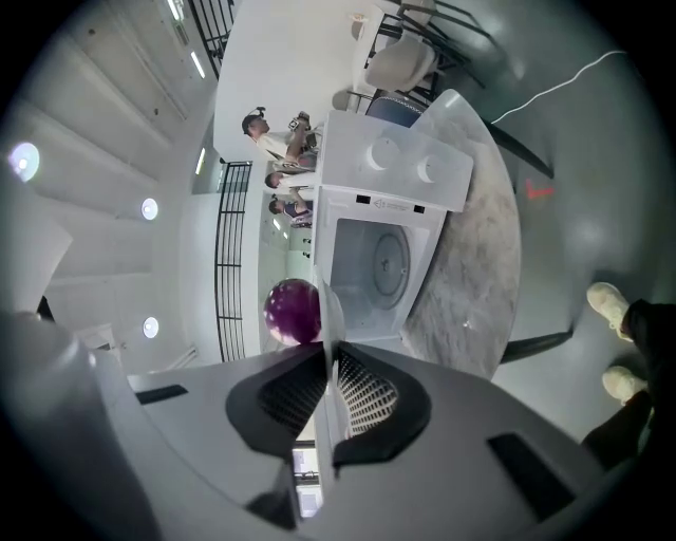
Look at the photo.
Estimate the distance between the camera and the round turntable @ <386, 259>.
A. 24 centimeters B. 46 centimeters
B
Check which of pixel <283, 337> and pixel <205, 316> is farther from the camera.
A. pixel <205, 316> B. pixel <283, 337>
A
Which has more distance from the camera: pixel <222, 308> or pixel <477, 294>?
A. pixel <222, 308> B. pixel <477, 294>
A
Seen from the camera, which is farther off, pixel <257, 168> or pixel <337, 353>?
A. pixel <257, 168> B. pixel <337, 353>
A
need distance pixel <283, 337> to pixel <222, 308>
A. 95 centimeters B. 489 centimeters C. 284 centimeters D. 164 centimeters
B
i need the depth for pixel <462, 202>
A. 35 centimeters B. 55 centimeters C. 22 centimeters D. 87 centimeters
C
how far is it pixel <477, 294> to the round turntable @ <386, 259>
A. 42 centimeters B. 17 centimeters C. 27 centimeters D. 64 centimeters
C
